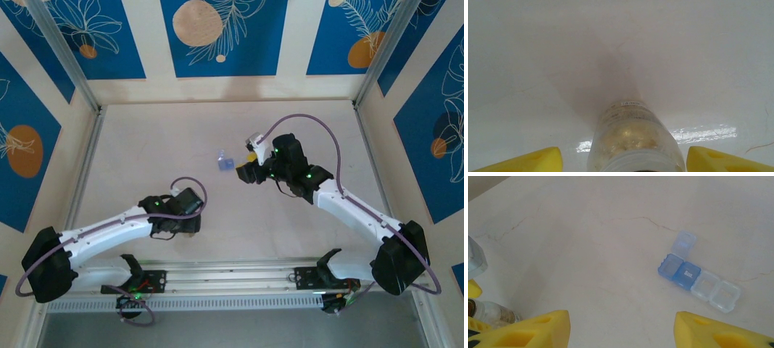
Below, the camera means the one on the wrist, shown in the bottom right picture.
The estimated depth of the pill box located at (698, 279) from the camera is 0.29 metres.
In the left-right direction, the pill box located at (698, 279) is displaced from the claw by 0.11 metres to the right.
